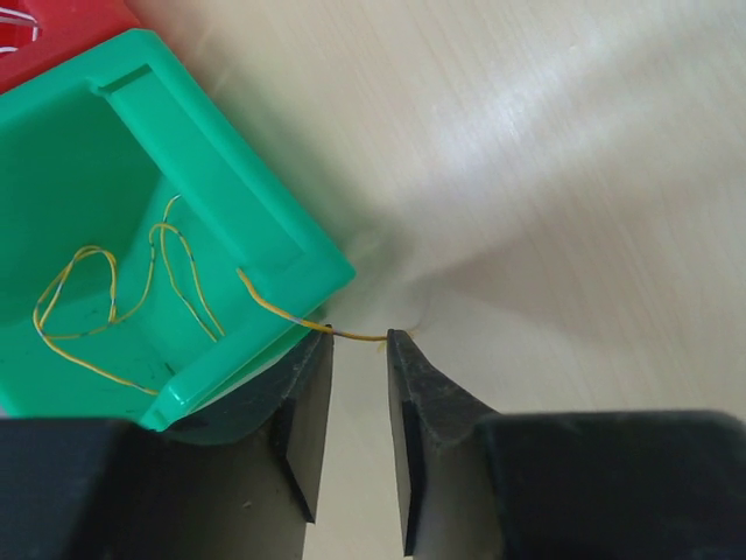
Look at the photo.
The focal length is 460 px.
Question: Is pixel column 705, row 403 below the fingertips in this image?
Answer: Yes

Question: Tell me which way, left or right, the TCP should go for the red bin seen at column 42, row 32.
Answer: Left

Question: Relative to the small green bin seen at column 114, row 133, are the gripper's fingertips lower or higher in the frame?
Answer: Lower

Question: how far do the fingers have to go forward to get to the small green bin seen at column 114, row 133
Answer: About 7.4 cm

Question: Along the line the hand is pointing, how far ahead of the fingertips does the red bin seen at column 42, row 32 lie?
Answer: About 8.5 cm

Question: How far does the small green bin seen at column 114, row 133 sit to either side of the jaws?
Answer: Left by 9.5 cm

